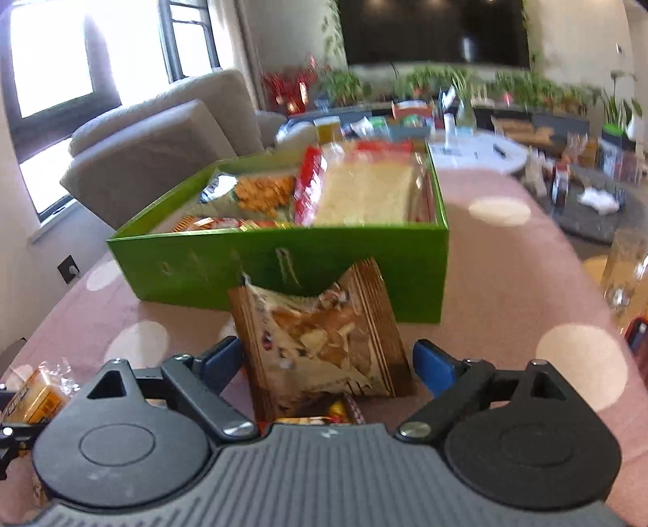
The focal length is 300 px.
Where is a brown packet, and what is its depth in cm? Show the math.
Pixel: (338, 341)
Edge pixels: (245, 355), (396, 325)
Apparent span = sqrt((396 - 245)^2 + (355 - 325)^2) = 154 px
Actual span: about 6.9 cm
Depth = focal length * actual span / apparent span = 300 * 6.9 / 154 = 13.4 cm
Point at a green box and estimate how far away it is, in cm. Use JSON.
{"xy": [192, 269], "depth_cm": 20.4}
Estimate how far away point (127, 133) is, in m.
0.51
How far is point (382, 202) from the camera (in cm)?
21.2
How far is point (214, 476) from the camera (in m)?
0.04
